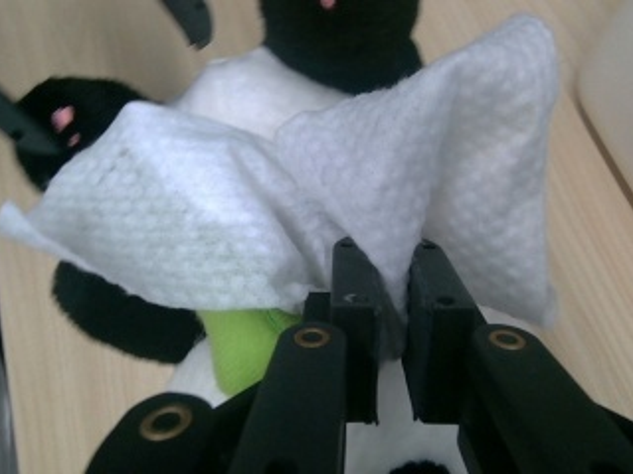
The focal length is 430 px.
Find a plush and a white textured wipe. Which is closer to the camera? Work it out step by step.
Plush: at (347, 34), depth ≈ 14.3 cm
White textured wipe: at (198, 210), depth ≈ 9.6 cm
Comparison: 9.6 < 14.3
Answer: white textured wipe
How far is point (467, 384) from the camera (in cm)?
7.3
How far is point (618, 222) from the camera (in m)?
0.232
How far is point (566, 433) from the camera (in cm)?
4.9
